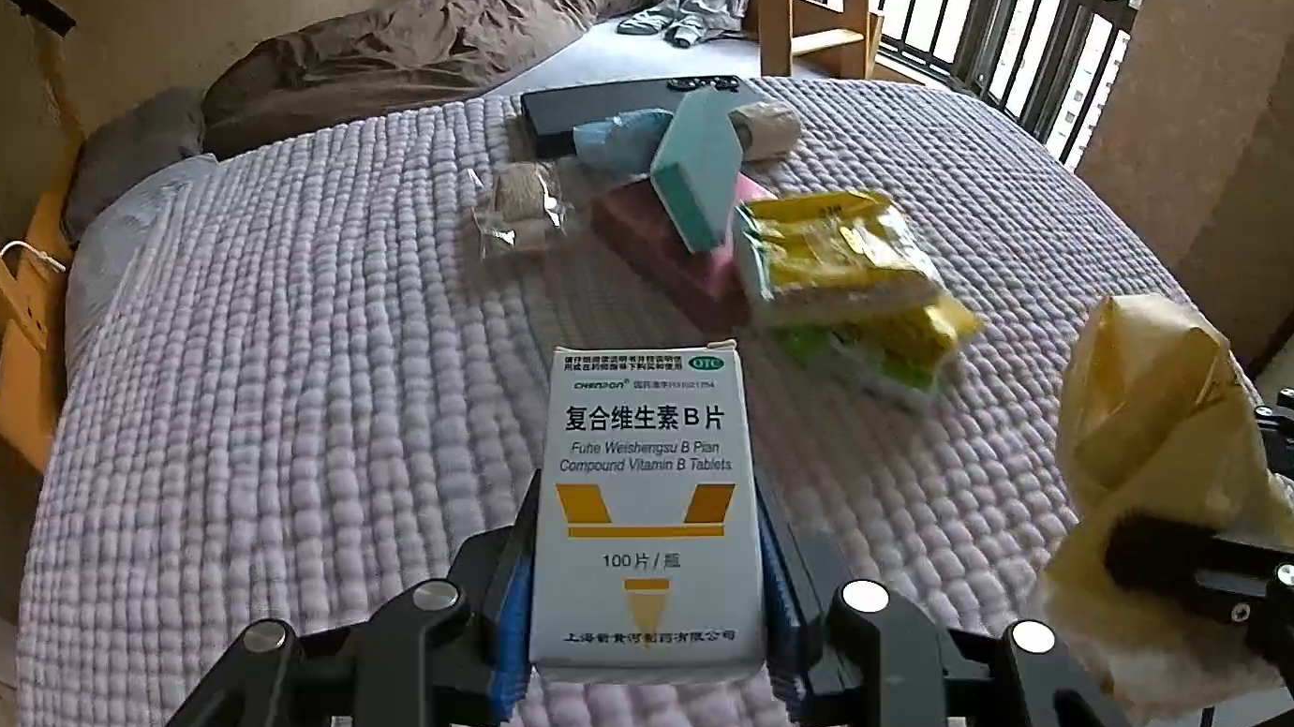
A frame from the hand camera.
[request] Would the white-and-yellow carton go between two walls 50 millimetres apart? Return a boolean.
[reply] True
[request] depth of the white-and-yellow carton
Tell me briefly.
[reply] Maybe 90 millimetres.
